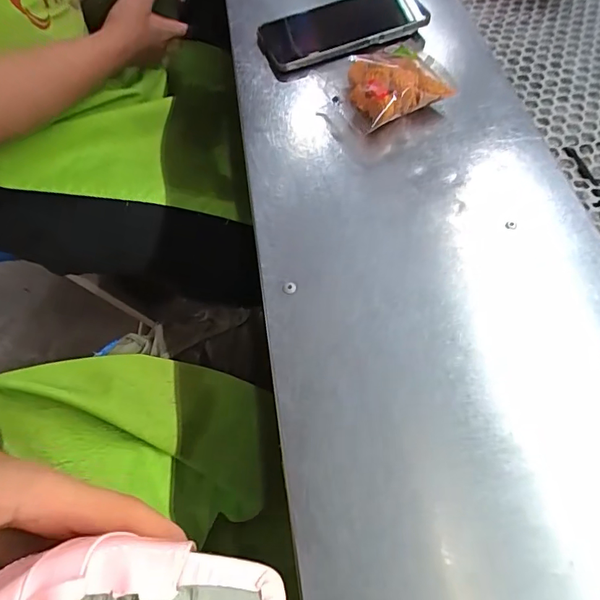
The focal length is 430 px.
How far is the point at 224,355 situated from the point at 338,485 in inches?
9.47

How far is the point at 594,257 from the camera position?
30.4 centimetres

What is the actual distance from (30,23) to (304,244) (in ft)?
1.375

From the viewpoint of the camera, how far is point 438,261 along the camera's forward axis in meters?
0.309

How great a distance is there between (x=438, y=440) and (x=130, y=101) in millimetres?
586

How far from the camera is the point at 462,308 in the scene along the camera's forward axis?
0.290m

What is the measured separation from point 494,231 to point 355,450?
191mm

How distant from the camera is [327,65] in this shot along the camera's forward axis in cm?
39.9

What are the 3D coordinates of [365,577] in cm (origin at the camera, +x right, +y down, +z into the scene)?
(3.4, 14.2, 22.1)

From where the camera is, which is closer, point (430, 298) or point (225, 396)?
point (430, 298)

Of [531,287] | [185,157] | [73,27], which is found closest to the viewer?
[531,287]

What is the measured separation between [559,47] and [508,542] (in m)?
0.471

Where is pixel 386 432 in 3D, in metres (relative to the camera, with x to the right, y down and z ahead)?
(0.051, 0.077, 0.253)

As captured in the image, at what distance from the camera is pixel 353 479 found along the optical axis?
9.52 inches

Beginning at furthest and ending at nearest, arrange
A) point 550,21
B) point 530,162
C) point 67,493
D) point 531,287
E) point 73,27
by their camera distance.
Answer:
point 73,27 → point 550,21 → point 530,162 → point 531,287 → point 67,493

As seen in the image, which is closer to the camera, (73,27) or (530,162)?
(530,162)

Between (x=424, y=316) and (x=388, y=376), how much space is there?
0.049 meters

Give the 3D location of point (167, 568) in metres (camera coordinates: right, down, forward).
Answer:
(-0.053, 0.108, 0.174)

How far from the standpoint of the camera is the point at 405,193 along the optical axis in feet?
1.117

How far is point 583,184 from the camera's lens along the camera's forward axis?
35.7 cm

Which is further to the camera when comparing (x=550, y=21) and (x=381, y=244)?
(x=550, y=21)

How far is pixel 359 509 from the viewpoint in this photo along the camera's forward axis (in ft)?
0.770

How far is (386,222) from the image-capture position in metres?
0.329
